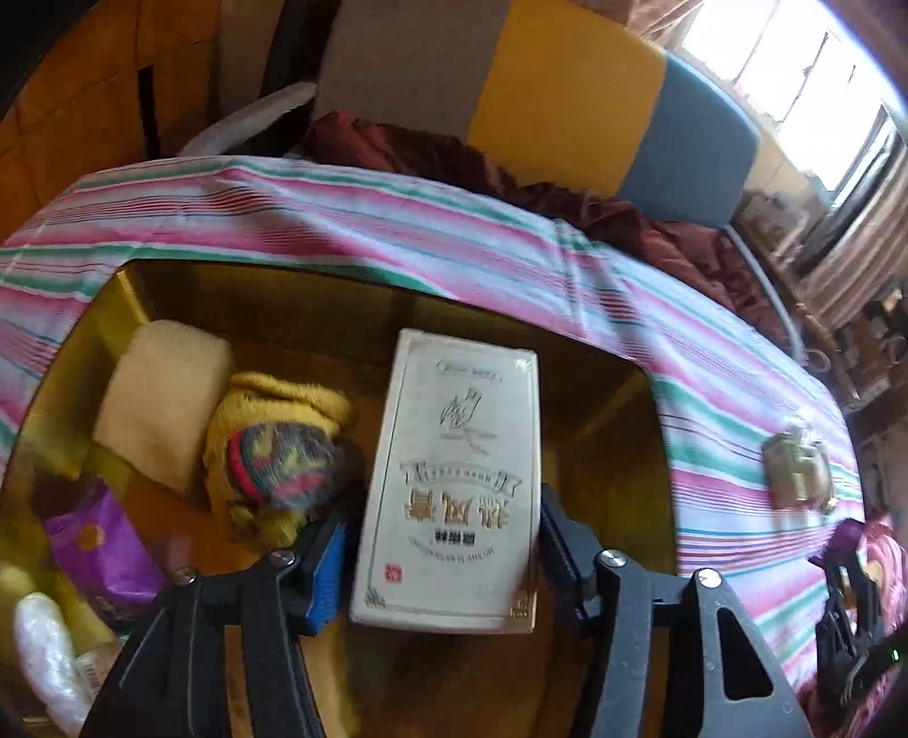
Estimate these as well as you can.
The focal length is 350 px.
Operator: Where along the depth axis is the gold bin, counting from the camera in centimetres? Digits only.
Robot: 13.8
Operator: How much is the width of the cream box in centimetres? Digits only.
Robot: 4.7
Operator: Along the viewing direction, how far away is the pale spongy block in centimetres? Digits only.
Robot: 10.4
